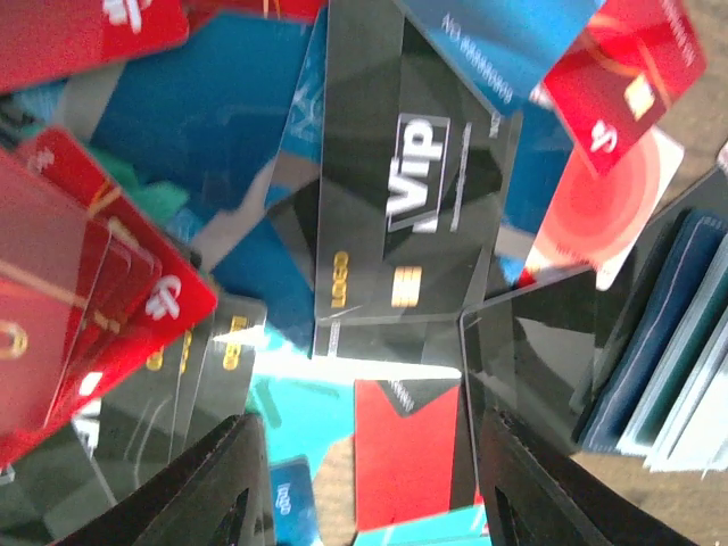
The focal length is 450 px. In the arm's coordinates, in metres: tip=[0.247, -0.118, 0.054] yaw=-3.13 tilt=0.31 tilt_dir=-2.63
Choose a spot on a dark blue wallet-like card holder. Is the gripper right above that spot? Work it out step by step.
Dark blue wallet-like card holder: at (701, 233)
Going straight down, the gripper lands at: (331, 351)
Error right in the picture ≈ 0.139 m
Error up in the picture ≈ 0.027 m
Picture right, in the arm's axes = (cos(yaw), sin(yaw)) = (cos(-3.13), sin(-3.13)) = (-1.000, -0.012)
Picture up, in the arm's axes = (-sin(yaw), cos(yaw)) = (0.012, -1.000)
Move = error right × picture right + error up × picture up = 0.139 × (-1.000, -0.012) + 0.027 × (0.012, -1.000) = (-0.139, -0.029) m
Goal = tip + move = (0.247, -0.118) + (-0.139, -0.029) = (0.108, -0.147) m
Length of the move = √((-0.139)² + (-0.029)²) = 0.142 m
Lined up (within 0.02 m)? 0.142 ≥ 0.02, so no
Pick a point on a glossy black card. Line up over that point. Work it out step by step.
Glossy black card: at (418, 158)
Going straight down, the gripper lands at: (331, 351)
Error right in the picture ≈ 0.026 m
Error up in the picture ≈ 0.056 m
Picture right, in the arm's axes = (cos(yaw), sin(yaw)) = (cos(-3.13), sin(-3.13)) = (-1.000, -0.012)
Picture up, in the arm's axes = (-sin(yaw), cos(yaw)) = (0.012, -1.000)
Move = error right × picture right + error up × picture up = 0.026 × (-1.000, -0.012) + 0.056 × (0.012, -1.000) = (-0.025, -0.056) m
Goal = tip + move = (0.247, -0.118) + (-0.025, -0.056) = (0.222, -0.174) m
Length of the move = √((-0.025)² + (-0.056)²) = 0.061 m
Already lined up (within 0.02 m)? 0.061 ≥ 0.02, so no
